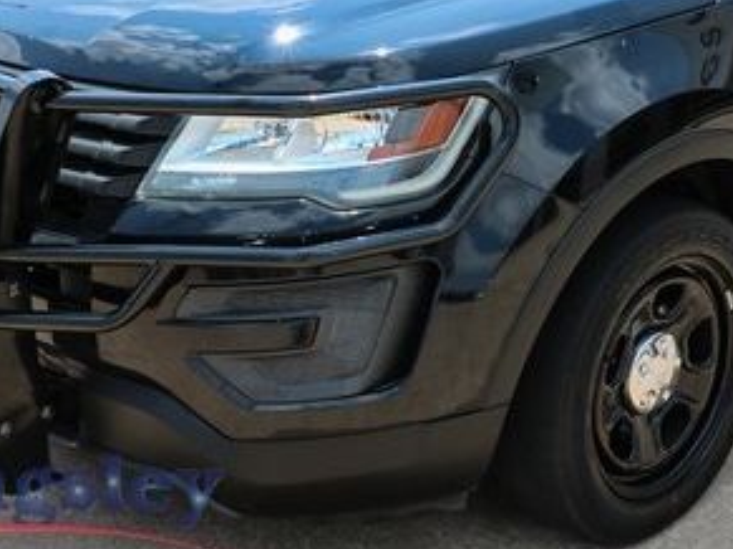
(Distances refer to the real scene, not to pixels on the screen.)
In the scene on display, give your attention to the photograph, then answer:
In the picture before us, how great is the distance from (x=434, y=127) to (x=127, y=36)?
62 cm

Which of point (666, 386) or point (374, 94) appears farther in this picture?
point (666, 386)

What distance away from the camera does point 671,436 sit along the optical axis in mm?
2927

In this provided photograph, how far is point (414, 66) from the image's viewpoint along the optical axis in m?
2.27

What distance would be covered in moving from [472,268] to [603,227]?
333 mm

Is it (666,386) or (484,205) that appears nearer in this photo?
(484,205)

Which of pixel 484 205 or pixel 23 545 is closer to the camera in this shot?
pixel 484 205

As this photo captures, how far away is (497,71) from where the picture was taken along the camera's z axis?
2324 mm

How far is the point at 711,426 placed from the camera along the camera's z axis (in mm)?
2985

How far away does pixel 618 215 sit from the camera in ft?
8.38

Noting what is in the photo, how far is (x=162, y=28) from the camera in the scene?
8.05 feet

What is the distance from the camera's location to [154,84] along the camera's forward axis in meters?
2.34

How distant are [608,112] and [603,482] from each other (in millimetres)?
792

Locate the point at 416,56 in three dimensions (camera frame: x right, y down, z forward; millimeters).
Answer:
(88, -386, 2285)

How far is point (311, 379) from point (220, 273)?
0.81ft

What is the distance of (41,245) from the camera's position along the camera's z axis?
7.72 ft

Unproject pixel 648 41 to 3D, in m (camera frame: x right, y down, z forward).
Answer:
(0.56, -0.47, 2.54)

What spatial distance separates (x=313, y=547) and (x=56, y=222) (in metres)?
0.96

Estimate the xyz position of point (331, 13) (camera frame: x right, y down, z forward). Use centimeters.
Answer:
(-7, -49, 242)

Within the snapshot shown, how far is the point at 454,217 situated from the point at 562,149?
0.27 meters

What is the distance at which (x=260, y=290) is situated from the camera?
2.25m
